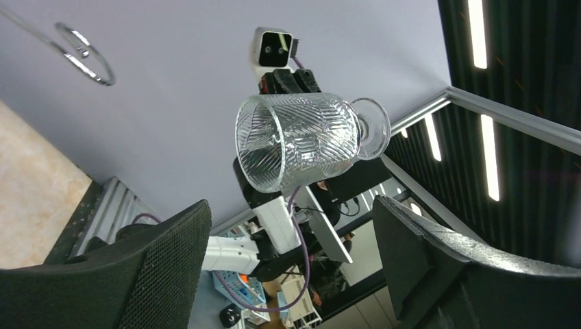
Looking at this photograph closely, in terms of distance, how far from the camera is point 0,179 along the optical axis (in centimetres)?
46.6

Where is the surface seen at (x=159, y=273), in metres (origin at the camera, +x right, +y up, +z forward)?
(-0.042, -0.034, 0.091)

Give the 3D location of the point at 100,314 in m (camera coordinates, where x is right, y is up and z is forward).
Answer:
(-0.042, -0.032, 0.063)

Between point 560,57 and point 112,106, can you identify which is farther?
point 560,57

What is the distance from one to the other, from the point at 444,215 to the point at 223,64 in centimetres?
420.4

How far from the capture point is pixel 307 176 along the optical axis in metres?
0.198

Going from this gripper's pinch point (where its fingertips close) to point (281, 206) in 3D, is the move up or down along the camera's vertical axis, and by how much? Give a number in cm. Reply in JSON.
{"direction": "down", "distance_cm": 5.6}

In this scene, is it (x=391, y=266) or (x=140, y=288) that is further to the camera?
(x=391, y=266)

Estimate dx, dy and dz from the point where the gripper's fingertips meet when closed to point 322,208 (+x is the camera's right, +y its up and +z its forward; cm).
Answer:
(9.8, -14.0, 92.4)

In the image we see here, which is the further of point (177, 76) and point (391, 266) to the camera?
point (177, 76)

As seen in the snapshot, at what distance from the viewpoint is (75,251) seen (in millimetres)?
517

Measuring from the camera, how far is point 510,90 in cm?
210.6

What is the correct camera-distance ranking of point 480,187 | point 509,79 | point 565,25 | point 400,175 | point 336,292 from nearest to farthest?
1. point 565,25
2. point 509,79
3. point 480,187
4. point 336,292
5. point 400,175

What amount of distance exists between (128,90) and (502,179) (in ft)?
10.438

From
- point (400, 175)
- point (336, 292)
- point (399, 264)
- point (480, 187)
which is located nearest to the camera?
point (399, 264)

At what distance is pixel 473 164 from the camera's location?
3.106 meters

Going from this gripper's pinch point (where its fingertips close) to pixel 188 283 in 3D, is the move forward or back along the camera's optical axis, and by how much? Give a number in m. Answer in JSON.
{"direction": "back", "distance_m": 0.035}

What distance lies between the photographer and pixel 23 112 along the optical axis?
627mm

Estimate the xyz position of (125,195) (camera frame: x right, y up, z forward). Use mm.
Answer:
(-430, -79, 746)

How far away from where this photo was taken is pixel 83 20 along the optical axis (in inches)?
23.06

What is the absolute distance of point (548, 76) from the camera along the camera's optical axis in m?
1.794

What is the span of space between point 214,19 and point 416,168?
170.83 inches

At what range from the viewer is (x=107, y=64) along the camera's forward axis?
0.619 meters

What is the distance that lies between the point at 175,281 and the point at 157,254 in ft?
0.059

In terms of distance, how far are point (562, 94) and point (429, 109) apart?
5.109 ft

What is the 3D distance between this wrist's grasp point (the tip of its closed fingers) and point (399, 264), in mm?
57

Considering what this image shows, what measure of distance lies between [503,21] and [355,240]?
3294 mm
